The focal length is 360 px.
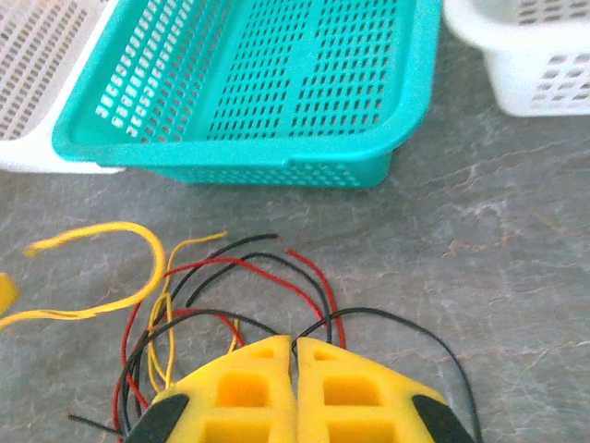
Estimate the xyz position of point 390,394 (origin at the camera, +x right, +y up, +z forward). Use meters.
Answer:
(0.017, -0.031, 0.064)

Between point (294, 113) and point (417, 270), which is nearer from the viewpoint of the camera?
point (417, 270)

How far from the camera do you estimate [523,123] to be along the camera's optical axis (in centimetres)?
24.9

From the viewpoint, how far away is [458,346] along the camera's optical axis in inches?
8.34

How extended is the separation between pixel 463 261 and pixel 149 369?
0.242m

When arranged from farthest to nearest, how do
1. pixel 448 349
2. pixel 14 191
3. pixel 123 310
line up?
pixel 14 191 → pixel 123 310 → pixel 448 349

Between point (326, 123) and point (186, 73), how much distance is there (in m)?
0.155

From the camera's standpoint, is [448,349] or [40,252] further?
[40,252]

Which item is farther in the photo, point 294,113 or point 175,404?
point 294,113

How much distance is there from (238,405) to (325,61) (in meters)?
0.324

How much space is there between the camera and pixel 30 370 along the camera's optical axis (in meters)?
0.324

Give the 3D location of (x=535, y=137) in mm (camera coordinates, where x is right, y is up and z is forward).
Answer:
(165, 57, 242)

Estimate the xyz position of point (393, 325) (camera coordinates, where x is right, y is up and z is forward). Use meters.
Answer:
(0.063, -0.066, 0.230)

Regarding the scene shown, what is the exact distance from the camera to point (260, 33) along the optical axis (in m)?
0.385

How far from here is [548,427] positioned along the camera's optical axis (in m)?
0.184

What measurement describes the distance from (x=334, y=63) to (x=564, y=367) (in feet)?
0.935

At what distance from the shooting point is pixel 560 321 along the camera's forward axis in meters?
0.198

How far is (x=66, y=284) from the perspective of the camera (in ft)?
1.148

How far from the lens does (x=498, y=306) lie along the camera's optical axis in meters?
0.212

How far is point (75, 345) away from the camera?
0.316 metres

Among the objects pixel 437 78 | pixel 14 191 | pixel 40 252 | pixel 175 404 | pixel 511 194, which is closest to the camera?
pixel 175 404

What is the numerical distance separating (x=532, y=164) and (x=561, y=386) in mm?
135

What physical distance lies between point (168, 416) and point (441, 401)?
0.151 ft
